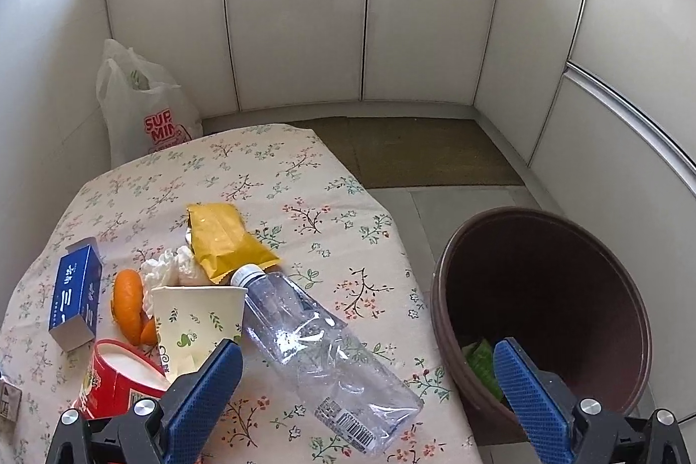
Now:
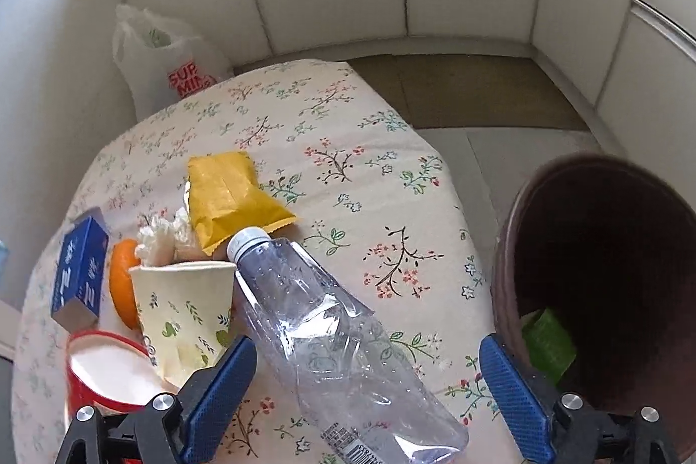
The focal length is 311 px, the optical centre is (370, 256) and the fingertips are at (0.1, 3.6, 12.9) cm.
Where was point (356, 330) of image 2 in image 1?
[335, 339]
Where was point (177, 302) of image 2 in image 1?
[201, 314]
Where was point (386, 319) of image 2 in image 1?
[355, 333]
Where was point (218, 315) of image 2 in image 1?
[236, 323]
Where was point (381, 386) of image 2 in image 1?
[355, 381]
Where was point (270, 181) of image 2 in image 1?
[256, 230]
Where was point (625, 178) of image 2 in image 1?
[545, 225]
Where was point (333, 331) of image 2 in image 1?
[318, 341]
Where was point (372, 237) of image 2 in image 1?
[339, 275]
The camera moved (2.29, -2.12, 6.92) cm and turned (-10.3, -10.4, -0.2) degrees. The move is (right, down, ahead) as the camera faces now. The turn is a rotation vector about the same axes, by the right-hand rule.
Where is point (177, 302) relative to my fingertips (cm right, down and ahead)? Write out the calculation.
Same point in image 1: (201, 314)
Lens distortion: significant, but it mostly cancels in the depth
Corrected for the turn = (201, 314) rotated by (10.3, 10.4, 0.2) degrees = (270, 255)
Parallax in x = 270 − 177 = 93 px
Pixels from centre = 270 − 370 = -100 px
Depth = (focal length × move right − pixels from centre × move ahead) / parallax = (311 × 2.29 − (-100) × 6.92) / 93 = (712.19 − (-692)) / 93 = 1404.19 / 93 = 15.1 cm
Right of the camera ≈ -11.0 cm
Down from the camera ≈ 2.6 cm
Offset = (right, down, depth) − fingertips = (-11.0, 2.6, 15.1) − (0.1, 3.6, 12.9) = (-11.1, -1.0, 2.2) cm
Would the fingertips close on that exact spot? no
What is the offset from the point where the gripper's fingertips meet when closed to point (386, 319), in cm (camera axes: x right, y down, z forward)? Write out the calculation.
Same point in image 1: (355, 333)
Lens distortion: small
Corrected for the turn = (355, 333) rotated by (10.3, 10.4, 0.2) degrees = (411, 276)
Parallax in y = 276 − 319 = -43 px
Pixels from centre = 276 − 256 = 20 px
Depth = (focal length × move down − pixels from centre × move ahead) / parallax = (311 × (-2.12) − 20 × 6.92) / (-43) = (-659.32 − 138.4) / (-43) = -797.72 / (-43) = 18.6 cm
Right of the camera = (x − centre x) × depth / focal length = (386 − 370) × 18.6 / 311 = 1.0 cm
Down from the camera = (y − centre y) × depth / focal length = (319 − 256) × 18.6 / 311 = 3.8 cm
Offset = (right, down, depth) − fingertips = (1.0, 3.8, 18.6) − (0.1, 3.6, 12.9) = (0.9, 0.2, 5.7) cm
Would the fingertips close on that exact spot? no
